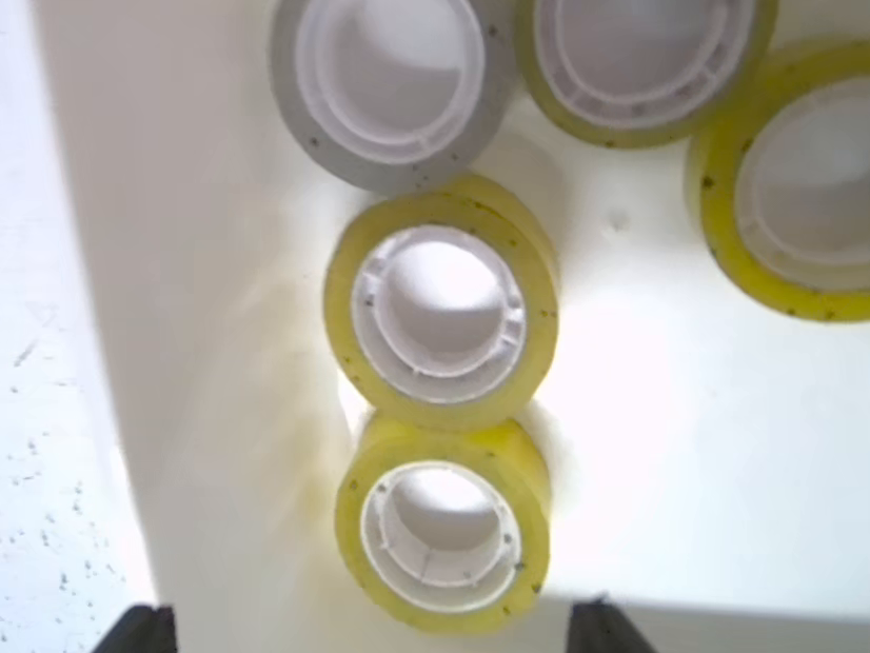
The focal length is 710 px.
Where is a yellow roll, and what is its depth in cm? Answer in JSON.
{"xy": [450, 560], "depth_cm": 16.8}
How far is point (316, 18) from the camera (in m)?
0.133
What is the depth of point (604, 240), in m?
0.148
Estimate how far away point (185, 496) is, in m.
0.125
